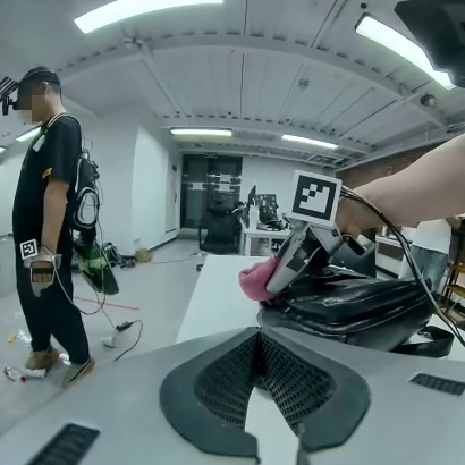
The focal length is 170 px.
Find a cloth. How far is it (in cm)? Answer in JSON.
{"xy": [258, 282], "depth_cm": 26.3}
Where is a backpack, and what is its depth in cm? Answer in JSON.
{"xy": [356, 307], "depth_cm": 16.2}
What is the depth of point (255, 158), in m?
4.589
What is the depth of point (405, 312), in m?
0.169
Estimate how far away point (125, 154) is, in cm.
230.8
